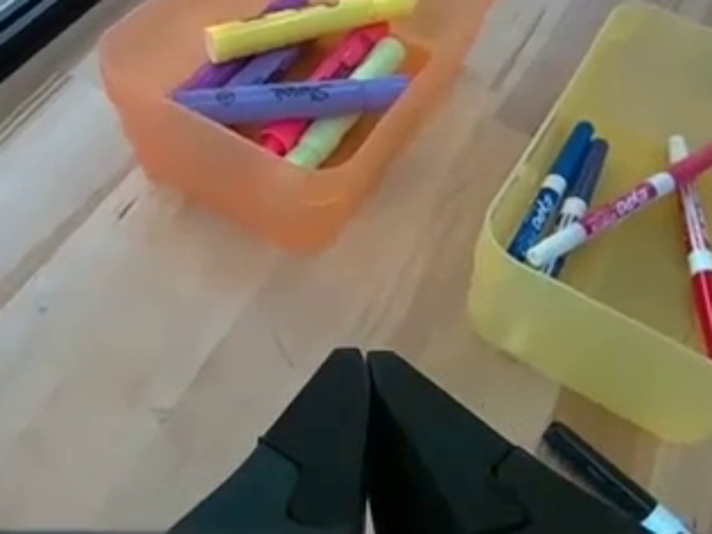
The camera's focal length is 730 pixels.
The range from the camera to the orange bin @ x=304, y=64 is 40 cm.
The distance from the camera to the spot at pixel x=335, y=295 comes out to 33 cm.
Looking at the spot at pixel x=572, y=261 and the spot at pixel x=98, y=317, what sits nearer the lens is the spot at pixel x=98, y=317.
